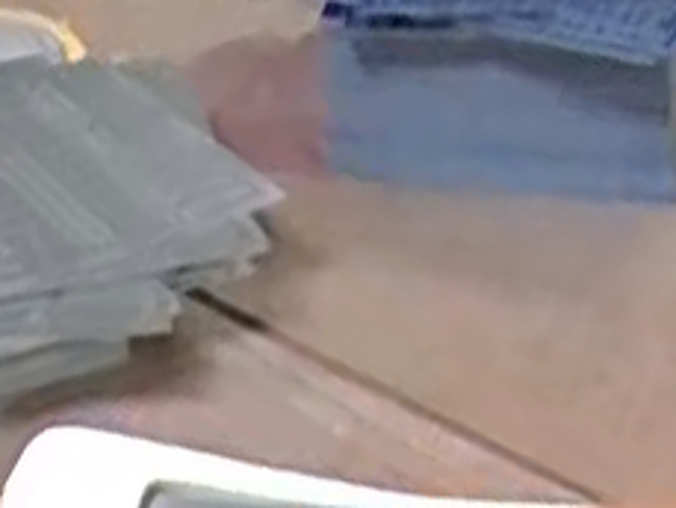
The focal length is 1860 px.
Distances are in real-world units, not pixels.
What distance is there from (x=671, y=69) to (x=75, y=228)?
0.213 m

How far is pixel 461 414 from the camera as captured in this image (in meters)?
0.575

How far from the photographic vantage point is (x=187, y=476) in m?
0.492

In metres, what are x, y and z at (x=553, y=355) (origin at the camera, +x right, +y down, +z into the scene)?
(0.067, 0.032, 0.601)

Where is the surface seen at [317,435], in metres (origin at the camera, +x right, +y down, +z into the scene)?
(-0.006, 0.054, 0.564)

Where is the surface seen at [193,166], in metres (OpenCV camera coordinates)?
(-0.048, -0.029, 0.622)

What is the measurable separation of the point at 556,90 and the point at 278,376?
0.513ft

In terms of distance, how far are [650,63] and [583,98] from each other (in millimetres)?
29

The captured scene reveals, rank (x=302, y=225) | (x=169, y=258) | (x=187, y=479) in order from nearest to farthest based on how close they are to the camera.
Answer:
1. (x=187, y=479)
2. (x=169, y=258)
3. (x=302, y=225)

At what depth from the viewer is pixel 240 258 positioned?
58.1 centimetres

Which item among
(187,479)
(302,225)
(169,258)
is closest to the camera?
(187,479)

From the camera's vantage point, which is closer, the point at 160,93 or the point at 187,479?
the point at 187,479

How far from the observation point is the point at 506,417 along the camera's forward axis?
1.893 ft

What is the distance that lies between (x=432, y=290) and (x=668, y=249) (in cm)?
8.2

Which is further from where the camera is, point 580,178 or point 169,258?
point 580,178

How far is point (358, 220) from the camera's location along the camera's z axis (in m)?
0.666

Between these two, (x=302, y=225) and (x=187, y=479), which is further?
(x=302, y=225)

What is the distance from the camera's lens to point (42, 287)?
1.843 feet

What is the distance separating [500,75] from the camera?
2.170 feet

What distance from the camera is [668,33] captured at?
64.5 centimetres

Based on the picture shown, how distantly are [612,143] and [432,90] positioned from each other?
0.221 ft

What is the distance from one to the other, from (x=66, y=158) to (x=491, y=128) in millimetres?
157

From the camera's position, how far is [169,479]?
48.8 centimetres
